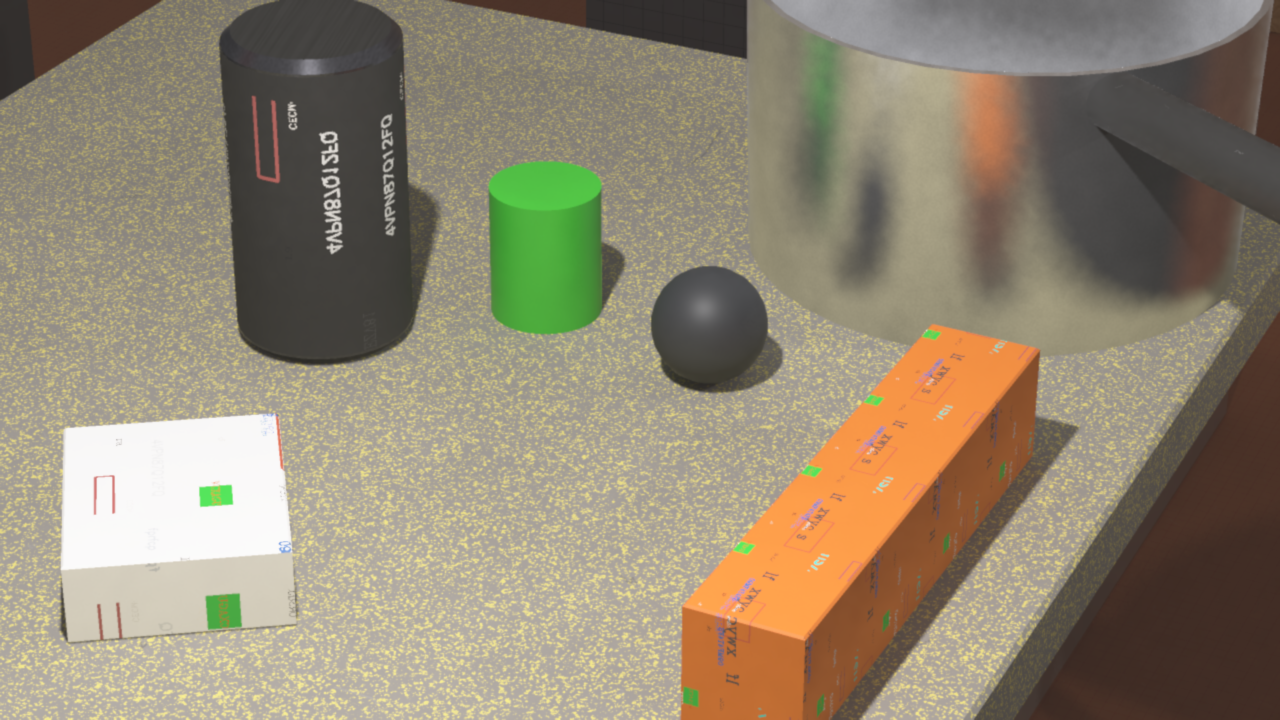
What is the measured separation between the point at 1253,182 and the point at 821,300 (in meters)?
0.23

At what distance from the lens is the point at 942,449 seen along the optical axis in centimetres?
102.1

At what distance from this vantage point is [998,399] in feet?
3.45

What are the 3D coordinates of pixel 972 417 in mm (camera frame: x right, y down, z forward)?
(110, 19, 1039)

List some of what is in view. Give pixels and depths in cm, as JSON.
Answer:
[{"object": "ball", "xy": [709, 324], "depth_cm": 112.2}]

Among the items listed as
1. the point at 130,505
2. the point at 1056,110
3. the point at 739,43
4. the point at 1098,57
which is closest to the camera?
the point at 130,505

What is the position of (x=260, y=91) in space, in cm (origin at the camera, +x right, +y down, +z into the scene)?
(-13.4, -9.5, 110.7)

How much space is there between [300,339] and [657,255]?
161 mm

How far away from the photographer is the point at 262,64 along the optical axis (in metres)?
1.10

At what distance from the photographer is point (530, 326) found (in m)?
1.18

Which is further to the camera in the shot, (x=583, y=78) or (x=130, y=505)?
(x=583, y=78)

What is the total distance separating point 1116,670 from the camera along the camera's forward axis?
8.625 ft

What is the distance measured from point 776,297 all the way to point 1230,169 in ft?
0.79

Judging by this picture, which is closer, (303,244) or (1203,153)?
(1203,153)

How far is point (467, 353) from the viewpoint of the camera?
1168 millimetres

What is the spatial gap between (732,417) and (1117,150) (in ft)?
0.55

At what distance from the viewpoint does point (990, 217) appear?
113.9 centimetres

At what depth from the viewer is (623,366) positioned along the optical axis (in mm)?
1160
